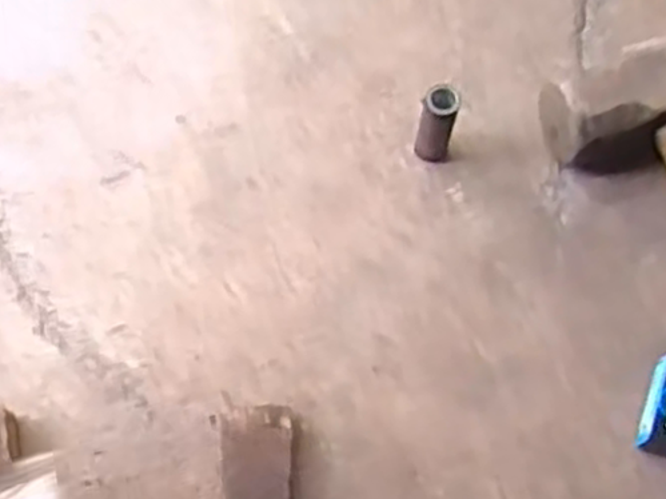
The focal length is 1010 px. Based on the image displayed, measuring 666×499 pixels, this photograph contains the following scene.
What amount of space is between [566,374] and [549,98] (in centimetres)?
15.0

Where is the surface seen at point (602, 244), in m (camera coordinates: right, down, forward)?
(0.147, -0.002, 0.565)

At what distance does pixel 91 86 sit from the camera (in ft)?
1.92

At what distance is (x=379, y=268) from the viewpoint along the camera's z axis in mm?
548

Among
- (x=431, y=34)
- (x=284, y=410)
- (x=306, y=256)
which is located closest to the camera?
(x=284, y=410)

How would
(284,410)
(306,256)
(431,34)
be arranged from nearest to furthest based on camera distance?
(284,410), (306,256), (431,34)

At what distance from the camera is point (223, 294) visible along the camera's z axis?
0.53 m

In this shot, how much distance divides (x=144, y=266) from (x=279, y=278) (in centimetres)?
7.3

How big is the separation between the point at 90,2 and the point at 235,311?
0.22 meters

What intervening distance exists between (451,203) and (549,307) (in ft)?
0.25

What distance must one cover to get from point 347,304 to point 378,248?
37mm

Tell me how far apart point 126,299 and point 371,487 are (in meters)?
0.16

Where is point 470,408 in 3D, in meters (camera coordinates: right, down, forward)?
(0.070, 0.082, 0.524)

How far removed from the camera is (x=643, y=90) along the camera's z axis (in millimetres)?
545

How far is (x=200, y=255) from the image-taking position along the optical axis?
0.54 meters

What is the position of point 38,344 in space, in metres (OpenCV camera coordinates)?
(-0.154, 0.050, 0.520)

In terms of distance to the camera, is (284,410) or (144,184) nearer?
(284,410)

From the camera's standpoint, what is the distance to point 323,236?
552 millimetres

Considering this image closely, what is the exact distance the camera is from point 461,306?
1.782 feet

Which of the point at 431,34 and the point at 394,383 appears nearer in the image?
the point at 394,383

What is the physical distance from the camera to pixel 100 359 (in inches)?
20.47

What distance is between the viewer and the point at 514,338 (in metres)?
0.54

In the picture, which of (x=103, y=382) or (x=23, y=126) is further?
(x=23, y=126)
